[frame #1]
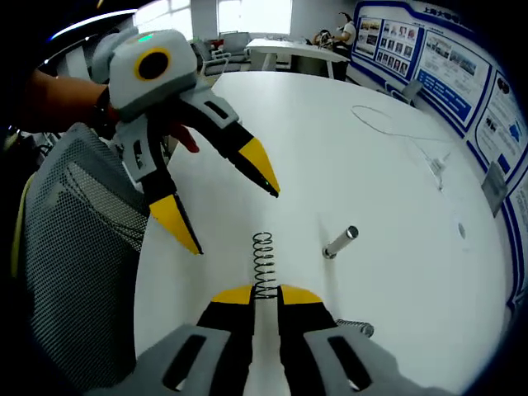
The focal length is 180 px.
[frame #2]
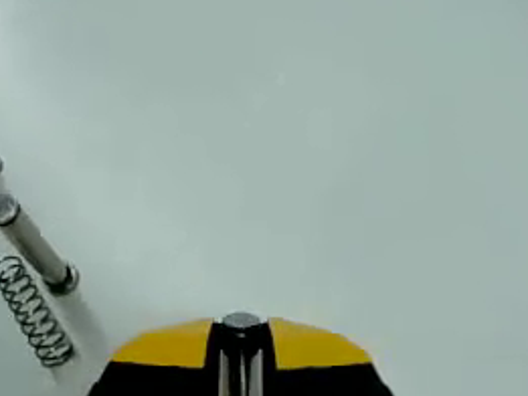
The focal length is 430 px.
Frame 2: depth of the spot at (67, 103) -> About 23.2 cm.
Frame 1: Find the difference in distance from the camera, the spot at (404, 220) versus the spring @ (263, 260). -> 3.0 cm behind.
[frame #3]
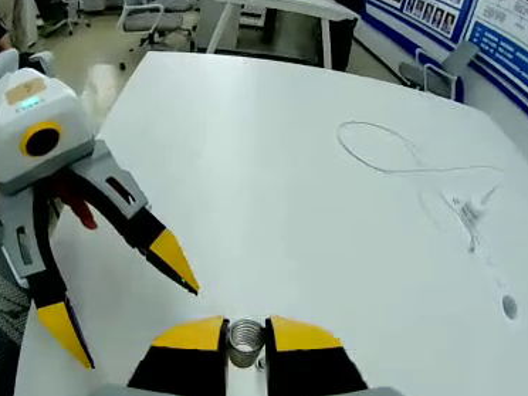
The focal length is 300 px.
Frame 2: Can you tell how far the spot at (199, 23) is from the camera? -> About 27.9 cm.
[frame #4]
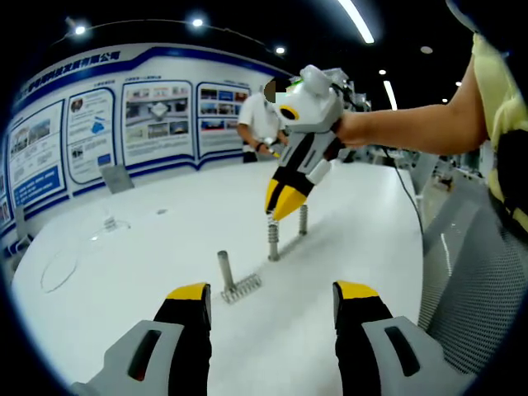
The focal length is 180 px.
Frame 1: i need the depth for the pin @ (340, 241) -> Its depth is about 14.7 cm.
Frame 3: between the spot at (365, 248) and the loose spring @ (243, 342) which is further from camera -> The spot at (365, 248) is the more distant one.
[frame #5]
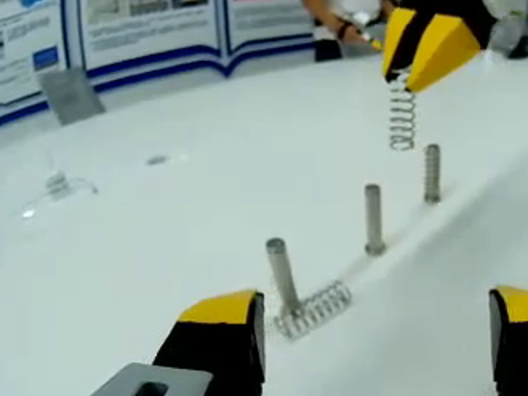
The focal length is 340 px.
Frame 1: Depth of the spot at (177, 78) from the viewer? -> Maybe 9.9 cm.
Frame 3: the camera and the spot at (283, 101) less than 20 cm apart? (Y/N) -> N
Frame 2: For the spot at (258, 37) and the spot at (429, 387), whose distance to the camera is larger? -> My answer is the spot at (258, 37).
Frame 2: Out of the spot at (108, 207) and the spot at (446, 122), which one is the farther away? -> My answer is the spot at (446, 122).
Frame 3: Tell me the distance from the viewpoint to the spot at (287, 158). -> Roughly 44.0 cm from the viewpoint.
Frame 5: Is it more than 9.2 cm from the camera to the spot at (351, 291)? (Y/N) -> Y
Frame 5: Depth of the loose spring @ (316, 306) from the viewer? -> Somewhere near 22.1 cm.
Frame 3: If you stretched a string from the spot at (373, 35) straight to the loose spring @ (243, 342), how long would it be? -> Roughly 435.3 cm.
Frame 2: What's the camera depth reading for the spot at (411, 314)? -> Approximately 16.8 cm.
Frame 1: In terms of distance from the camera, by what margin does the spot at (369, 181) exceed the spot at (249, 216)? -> By about 4.0 cm.
